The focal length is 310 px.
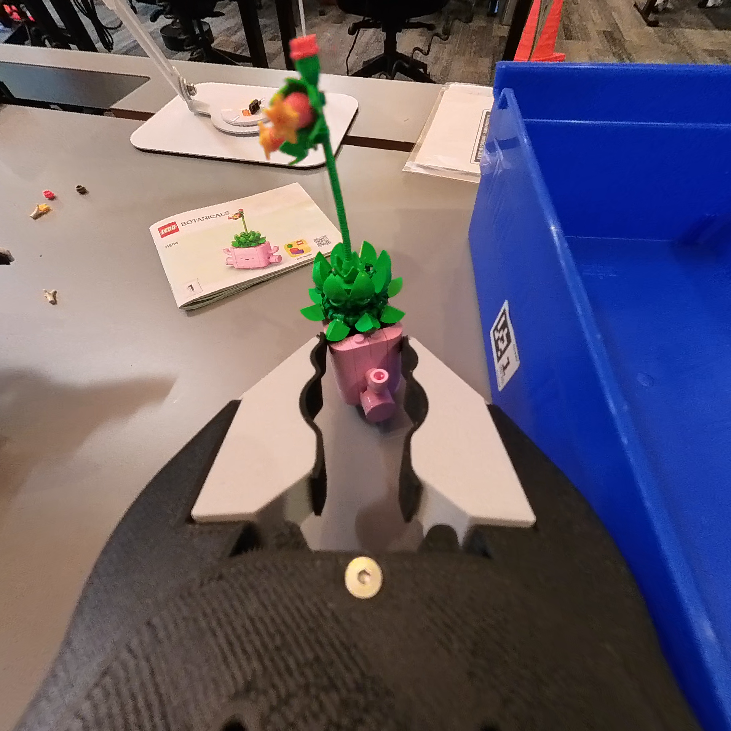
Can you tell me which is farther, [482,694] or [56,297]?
[56,297]

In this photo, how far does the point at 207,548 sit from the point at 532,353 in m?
0.120

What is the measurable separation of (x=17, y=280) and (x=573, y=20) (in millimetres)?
4243

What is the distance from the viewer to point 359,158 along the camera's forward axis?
31.5 centimetres

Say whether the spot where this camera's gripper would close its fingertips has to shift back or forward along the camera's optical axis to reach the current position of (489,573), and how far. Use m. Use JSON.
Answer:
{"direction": "back", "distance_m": 0.102}

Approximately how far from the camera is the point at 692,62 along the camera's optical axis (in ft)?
7.022

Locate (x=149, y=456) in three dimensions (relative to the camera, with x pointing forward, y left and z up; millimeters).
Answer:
(167, 117, -50)

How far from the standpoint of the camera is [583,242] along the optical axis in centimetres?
24.3

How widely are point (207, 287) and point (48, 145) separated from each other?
31.2cm

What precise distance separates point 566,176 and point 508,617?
26.4 centimetres

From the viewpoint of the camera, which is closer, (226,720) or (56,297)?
(226,720)

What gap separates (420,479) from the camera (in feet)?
0.230

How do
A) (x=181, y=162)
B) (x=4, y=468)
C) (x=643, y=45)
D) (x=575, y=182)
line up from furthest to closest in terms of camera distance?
1. (x=643, y=45)
2. (x=181, y=162)
3. (x=575, y=182)
4. (x=4, y=468)

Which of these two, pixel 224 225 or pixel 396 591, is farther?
pixel 224 225

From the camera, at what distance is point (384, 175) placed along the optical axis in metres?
0.299

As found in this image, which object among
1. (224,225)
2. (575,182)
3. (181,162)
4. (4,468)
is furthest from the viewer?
(181,162)

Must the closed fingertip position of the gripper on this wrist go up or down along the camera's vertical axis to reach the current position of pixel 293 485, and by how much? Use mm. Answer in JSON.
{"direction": "down", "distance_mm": 41}

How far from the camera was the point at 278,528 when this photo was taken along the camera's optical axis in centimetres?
6.0

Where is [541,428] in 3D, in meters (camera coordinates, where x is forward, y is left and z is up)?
(0.112, -0.064, -0.023)

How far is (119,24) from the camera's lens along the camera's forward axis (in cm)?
243.6

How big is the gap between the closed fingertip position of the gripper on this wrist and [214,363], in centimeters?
10.6

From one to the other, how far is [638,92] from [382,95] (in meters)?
0.310

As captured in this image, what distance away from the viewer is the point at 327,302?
13.6 centimetres

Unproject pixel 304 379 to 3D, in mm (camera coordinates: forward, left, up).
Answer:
(102, 20, -4)

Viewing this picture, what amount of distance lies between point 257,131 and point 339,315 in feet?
1.042

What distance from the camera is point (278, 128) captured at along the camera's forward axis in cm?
8.5

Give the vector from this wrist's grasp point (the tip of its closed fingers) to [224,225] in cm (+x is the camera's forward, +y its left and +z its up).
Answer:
(10.2, 11.7, 10.2)
